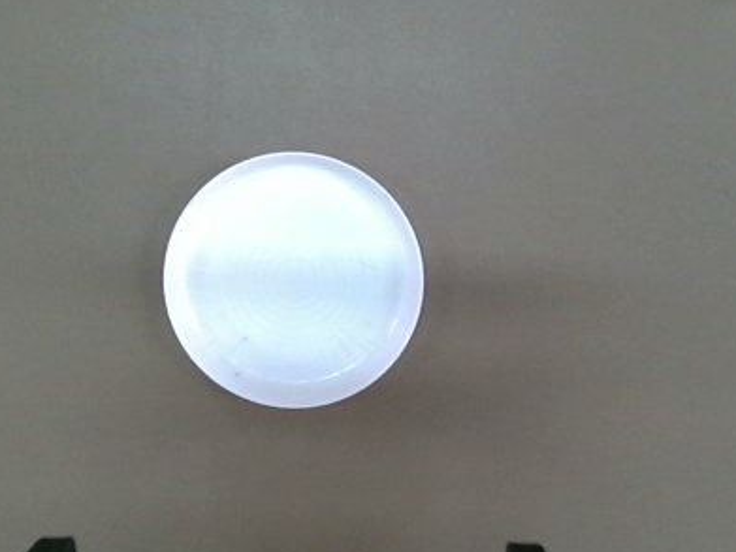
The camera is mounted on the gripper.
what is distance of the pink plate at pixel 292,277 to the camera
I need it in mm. Roughly 525 millimeters.
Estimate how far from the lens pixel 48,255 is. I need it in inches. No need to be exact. Pixel 48,255 sits about 21 inches away.
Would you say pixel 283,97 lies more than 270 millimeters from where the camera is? yes
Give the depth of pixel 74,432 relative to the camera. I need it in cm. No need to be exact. The camera is 54 centimeters from pixel 74,432.
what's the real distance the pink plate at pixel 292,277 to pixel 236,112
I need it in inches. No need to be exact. The distance is about 5 inches.
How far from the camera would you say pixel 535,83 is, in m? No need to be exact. Looks like 0.52 meters.
